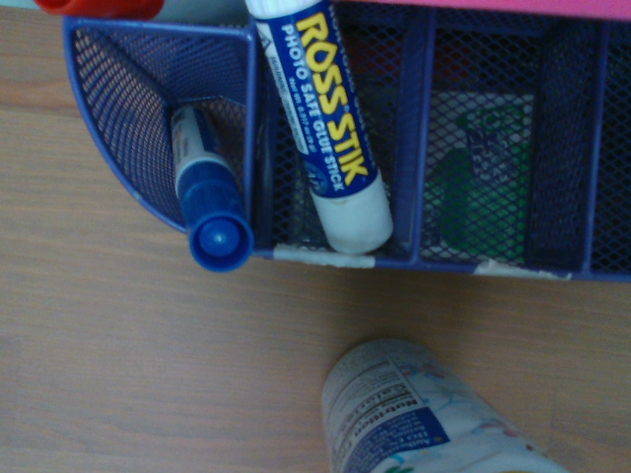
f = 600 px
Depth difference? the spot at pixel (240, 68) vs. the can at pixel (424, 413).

Around 2.7 cm.

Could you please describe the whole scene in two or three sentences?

A blue mesh organiser with several compartments sits on a light brown surface, holding a blue-capped marker and a Ross Stik glue stick. Part of a pale, rounded container with a nutrition label is visible at the bottom, and there are red and pink items along the top edge.

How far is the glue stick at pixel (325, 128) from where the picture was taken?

Around 15.2 cm.

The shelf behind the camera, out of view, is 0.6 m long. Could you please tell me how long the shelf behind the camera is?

0.6 m

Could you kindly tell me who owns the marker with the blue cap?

Can't tell from the photo.

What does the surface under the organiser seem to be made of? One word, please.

Wood

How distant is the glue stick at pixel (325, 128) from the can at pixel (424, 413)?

Around 8.0 cm.

